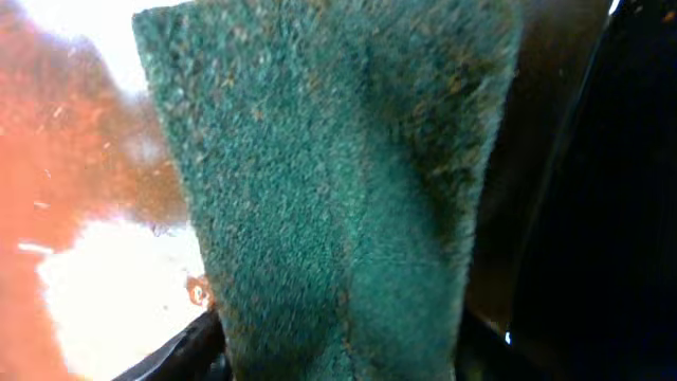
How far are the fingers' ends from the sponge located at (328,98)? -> 0.06 m
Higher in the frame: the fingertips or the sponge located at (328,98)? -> the sponge located at (328,98)
